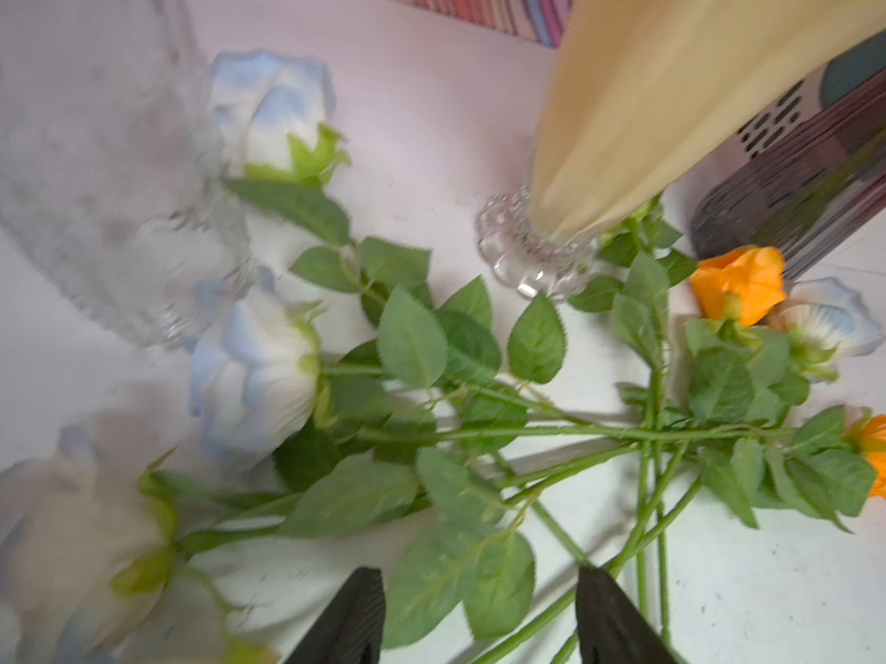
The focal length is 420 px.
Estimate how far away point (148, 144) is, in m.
0.12
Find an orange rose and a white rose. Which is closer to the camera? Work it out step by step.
Orange rose: pixel (735, 280), depth ≈ 31.8 cm
White rose: pixel (255, 356), depth ≈ 16.7 cm
Compare the depths: 16.7 < 31.8
Closer: white rose
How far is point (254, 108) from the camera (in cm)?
20.2
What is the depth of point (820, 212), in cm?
30.5
